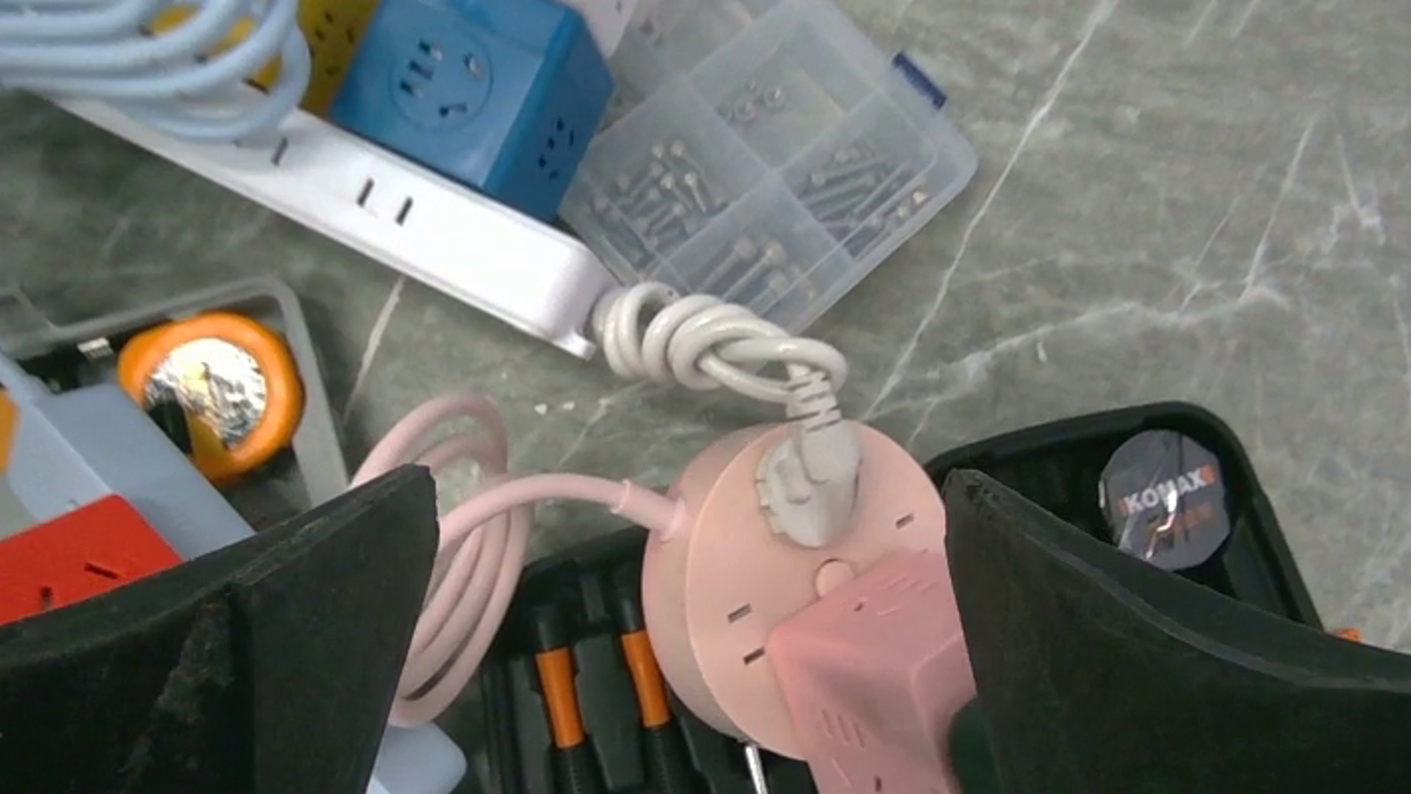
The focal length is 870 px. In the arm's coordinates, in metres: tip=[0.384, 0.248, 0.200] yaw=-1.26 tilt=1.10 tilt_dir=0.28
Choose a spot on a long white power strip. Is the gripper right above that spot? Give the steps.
Long white power strip: pixel (357, 201)
Spot straight below the gripper: (674, 521)
Offset right in the picture ≈ -0.094 m
Offset up in the picture ≈ 0.090 m
Picture right, in the arm's axes = (cos(yaw), sin(yaw)) = (cos(-1.26), sin(-1.26)) = (0.306, -0.952)
Picture up, in the arm's axes = (-sin(yaw), cos(yaw)) = (0.952, 0.306)
Move = offset right × picture right + offset up × picture up = -0.094 × (0.306, -0.952) + 0.090 × (0.952, 0.306) = (0.057, 0.117) m
Target = tip + move = (0.384, 0.248) + (0.057, 0.117) = (0.441, 0.365) m
Distance to move = √(0.057² + 0.117²) = 0.130 m
Lined up (within 0.02 m)? 0.130 ≥ 0.02, so no
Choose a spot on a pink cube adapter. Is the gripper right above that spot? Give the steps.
Pink cube adapter: pixel (874, 697)
Spot straight below the gripper: (674, 521)
Offset right in the picture ≈ 0.048 m
Offset up in the picture ≈ -0.044 m
Picture right, in the arm's axes = (cos(yaw), sin(yaw)) = (cos(-1.26), sin(-1.26)) = (0.306, -0.952)
Picture up, in the arm's axes = (-sin(yaw), cos(yaw)) = (0.952, 0.306)
Move = offset right × picture right + offset up × picture up = 0.048 × (0.306, -0.952) + (-0.044) × (0.952, 0.306) = (-0.027, -0.059) m
Target = tip + move = (0.384, 0.248) + (-0.027, -0.059) = (0.357, 0.189) m
Distance to move = √((-0.027)² + (-0.059)²) = 0.065 m
Lined up (within 0.02 m)? 0.065 ≥ 0.02, so no
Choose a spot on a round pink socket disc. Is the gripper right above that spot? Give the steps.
Round pink socket disc: pixel (735, 578)
Spot straight below the gripper: (674, 521)
Offset right in the picture ≈ 0.017 m
Offset up in the picture ≈ -0.015 m
Picture right, in the arm's axes = (cos(yaw), sin(yaw)) = (cos(-1.26), sin(-1.26)) = (0.306, -0.952)
Picture up, in the arm's axes = (-sin(yaw), cos(yaw)) = (0.952, 0.306)
Move = offset right × picture right + offset up × picture up = 0.017 × (0.306, -0.952) + (-0.015) × (0.952, 0.306) = (-0.009, -0.021) m
Target = tip + move = (0.384, 0.248) + (-0.009, -0.021) = (0.375, 0.227) m
Distance to move = √((-0.009)² + (-0.021)²) = 0.023 m
Lined up (within 0.02 m)? 0.023 ≥ 0.02, so no
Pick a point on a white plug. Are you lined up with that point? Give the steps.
White plug: pixel (812, 470)
Spot straight below the gripper: (674, 521)
Offset right in the picture ≈ 0.038 m
Offset up in the picture ≈ 0.013 m
Picture right, in the arm's axes = (cos(yaw), sin(yaw)) = (cos(-1.26), sin(-1.26)) = (0.306, -0.952)
Picture up, in the arm's axes = (-sin(yaw), cos(yaw)) = (0.952, 0.306)
Move = offset right × picture right + offset up × picture up = 0.038 × (0.306, -0.952) + 0.013 × (0.952, 0.306) = (0.024, -0.032) m
Target = tip + move = (0.384, 0.248) + (0.024, -0.032) = (0.408, 0.216) m
Distance to move = √(0.024² + (-0.032)²) = 0.040 m
Lined up (within 0.02 m)? 0.040 ≥ 0.02, so no
